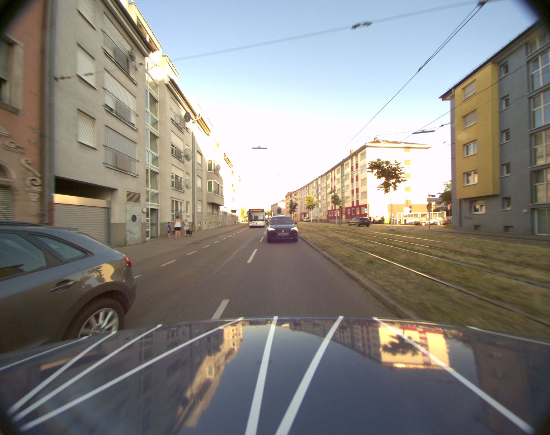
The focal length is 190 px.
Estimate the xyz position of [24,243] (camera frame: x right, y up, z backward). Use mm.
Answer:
(-2298, -216, -1761)

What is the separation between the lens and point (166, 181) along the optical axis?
48.2 ft

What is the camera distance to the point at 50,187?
6.78 metres

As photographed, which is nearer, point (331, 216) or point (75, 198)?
point (75, 198)

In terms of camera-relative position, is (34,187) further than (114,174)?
No

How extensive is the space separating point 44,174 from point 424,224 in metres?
42.8

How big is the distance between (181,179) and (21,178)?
11.5 metres

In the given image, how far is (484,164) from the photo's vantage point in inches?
673

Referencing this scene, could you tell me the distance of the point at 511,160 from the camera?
15.5 metres

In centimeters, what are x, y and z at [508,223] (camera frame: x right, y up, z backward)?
(1898, -33, -1579)

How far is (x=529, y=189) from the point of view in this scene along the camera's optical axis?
47.4 feet

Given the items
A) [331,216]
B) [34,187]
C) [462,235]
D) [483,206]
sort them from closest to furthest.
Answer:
1. [34,187]
2. [462,235]
3. [483,206]
4. [331,216]

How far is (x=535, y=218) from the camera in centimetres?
1436

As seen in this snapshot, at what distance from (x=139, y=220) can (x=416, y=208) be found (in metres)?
47.0

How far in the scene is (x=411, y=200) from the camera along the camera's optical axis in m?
39.7

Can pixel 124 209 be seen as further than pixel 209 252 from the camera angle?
Yes

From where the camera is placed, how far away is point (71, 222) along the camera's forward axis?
315 inches

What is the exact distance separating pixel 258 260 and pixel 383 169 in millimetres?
15283

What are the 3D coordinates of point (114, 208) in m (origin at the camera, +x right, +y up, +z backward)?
(-8.29, 0.59, -9.89)

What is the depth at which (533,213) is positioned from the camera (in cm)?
1441

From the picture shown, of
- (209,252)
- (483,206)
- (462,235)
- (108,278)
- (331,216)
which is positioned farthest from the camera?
(331,216)

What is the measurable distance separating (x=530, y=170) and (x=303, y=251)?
1906cm

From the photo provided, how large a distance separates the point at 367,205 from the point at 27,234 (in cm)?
4282
